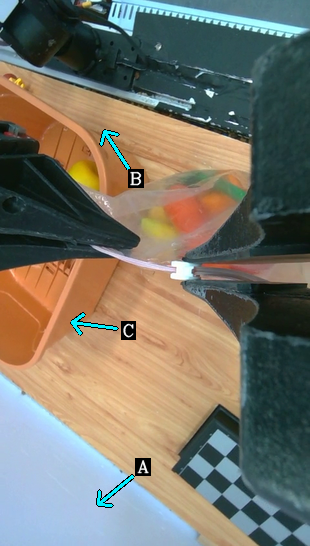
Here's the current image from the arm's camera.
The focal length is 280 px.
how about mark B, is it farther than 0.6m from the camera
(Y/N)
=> N
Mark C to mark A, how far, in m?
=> 0.413
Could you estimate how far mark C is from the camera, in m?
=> 0.464
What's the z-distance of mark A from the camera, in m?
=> 0.570
